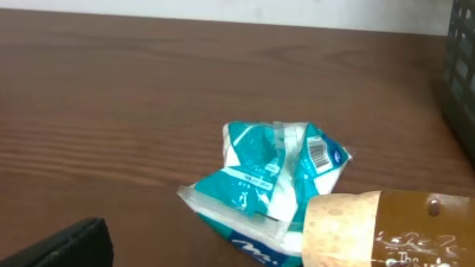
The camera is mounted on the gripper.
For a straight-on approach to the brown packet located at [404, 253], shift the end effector 6.7 cm to the right and 10.6 cm down.
